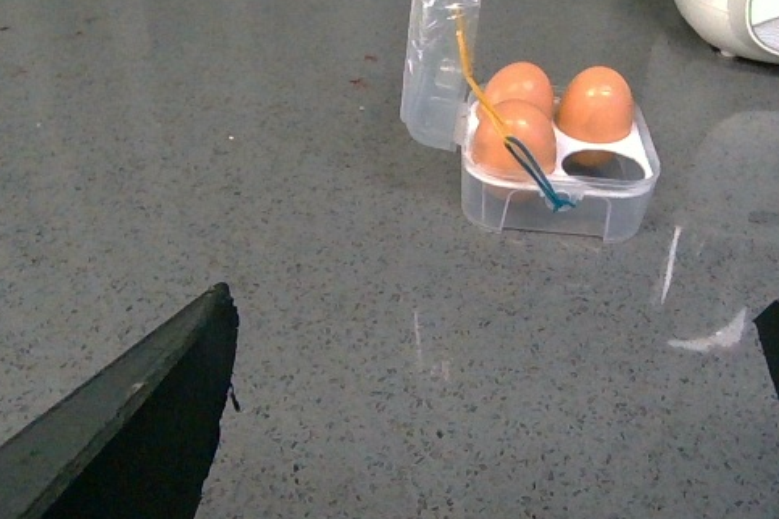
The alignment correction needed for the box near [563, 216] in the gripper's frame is 5.4 centimetres to the right and 11.3 centimetres down.
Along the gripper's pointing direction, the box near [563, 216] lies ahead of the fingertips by 19.3 centimetres.
